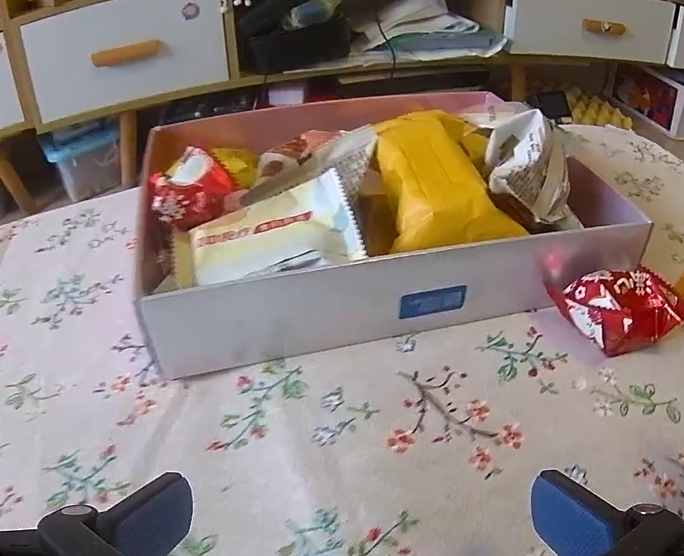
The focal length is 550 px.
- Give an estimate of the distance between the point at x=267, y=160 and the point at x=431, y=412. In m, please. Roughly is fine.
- That's roughly 0.16 meters.
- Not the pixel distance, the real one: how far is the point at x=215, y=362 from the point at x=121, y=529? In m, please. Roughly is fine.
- Around 0.14 meters.
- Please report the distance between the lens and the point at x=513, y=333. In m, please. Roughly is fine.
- The camera is 0.25 meters from the point at x=513, y=333.
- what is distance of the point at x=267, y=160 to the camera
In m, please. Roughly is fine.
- Depth: 0.29 meters.
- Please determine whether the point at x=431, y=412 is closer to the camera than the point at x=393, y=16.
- Yes
